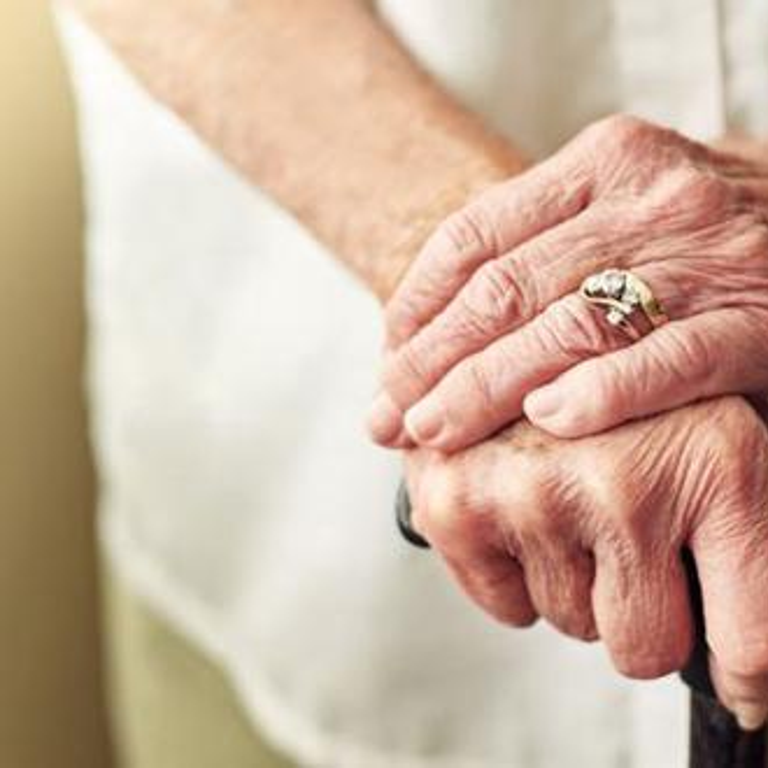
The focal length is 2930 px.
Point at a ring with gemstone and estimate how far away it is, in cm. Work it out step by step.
Position in the image: (624, 301)
Endpoints: (587, 278), (662, 324)
Span in pixels = √((662 - 587)² + (324 - 278)²) = 88 px
True span ≈ 1.9 cm
Distance = focal length × true span / span in pixels = 2930 × 1.9 / 88 = 63.3 cm
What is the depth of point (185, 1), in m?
0.712
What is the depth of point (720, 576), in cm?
60.3
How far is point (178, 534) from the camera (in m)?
0.860
